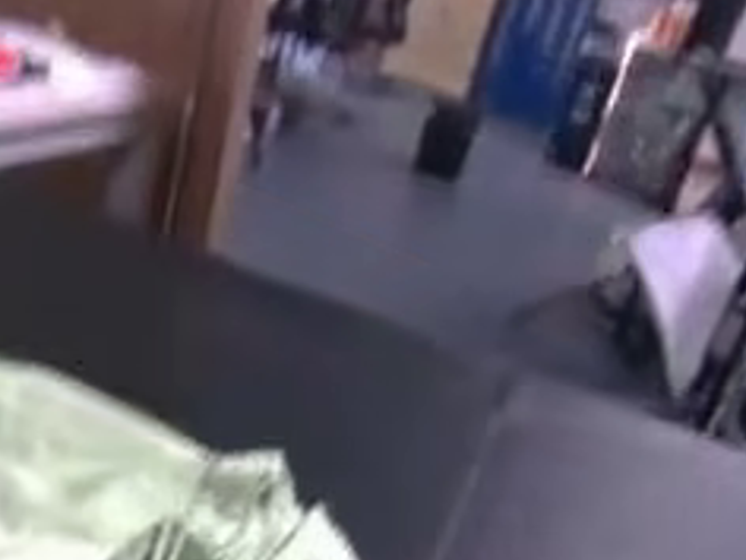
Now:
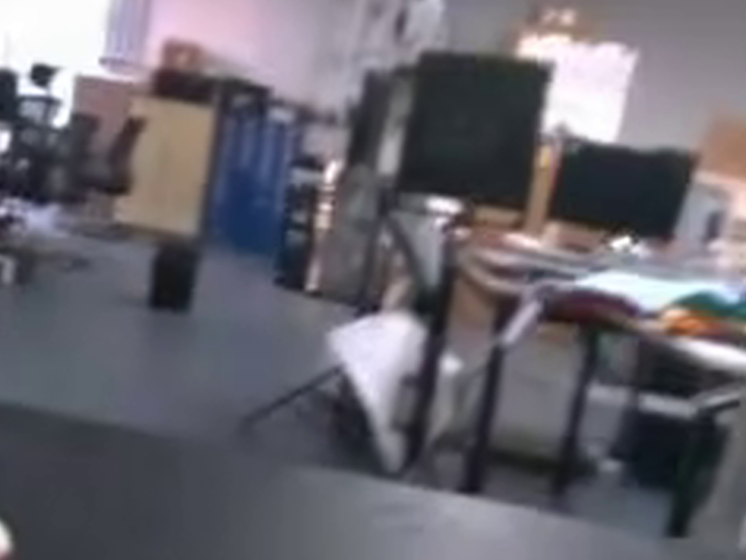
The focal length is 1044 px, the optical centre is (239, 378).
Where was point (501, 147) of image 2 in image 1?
out of view
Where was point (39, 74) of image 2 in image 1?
out of view
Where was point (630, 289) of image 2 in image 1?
out of view
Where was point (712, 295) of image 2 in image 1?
out of view
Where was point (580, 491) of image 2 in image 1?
out of view
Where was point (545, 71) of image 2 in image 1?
out of view
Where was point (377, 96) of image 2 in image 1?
out of view
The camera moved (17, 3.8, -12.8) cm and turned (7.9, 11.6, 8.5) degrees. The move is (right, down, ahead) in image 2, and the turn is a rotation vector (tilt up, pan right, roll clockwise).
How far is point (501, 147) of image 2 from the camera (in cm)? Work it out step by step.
In image 1: out of view, so can't triangulate
Depth ≈ 224.0 cm
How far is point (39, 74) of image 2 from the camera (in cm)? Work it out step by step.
In image 1: out of view, so can't triangulate
Depth ≈ 697.9 cm
